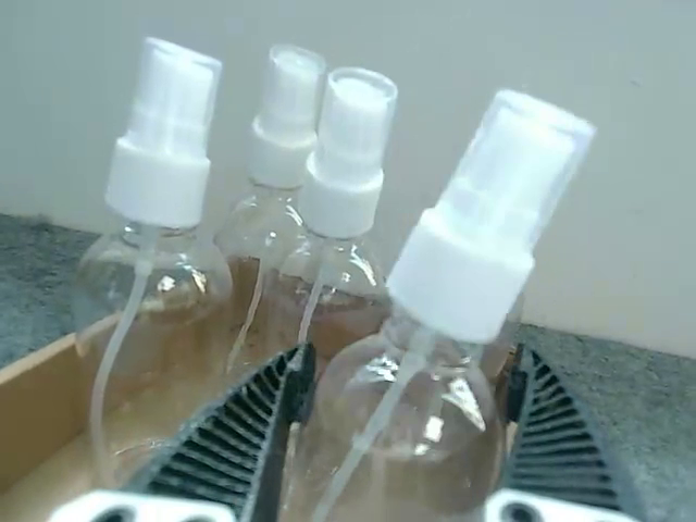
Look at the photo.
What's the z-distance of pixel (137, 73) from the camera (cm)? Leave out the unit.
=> 29.9
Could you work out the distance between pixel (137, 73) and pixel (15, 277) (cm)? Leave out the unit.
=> 14.0
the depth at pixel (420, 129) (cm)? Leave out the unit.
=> 29.0
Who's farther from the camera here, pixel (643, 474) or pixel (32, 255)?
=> pixel (32, 255)
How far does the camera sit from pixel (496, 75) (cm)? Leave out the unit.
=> 27.1
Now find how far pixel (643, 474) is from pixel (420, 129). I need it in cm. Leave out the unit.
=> 20.8
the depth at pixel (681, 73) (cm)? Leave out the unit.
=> 25.6
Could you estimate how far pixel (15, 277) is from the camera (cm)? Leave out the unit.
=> 28.4
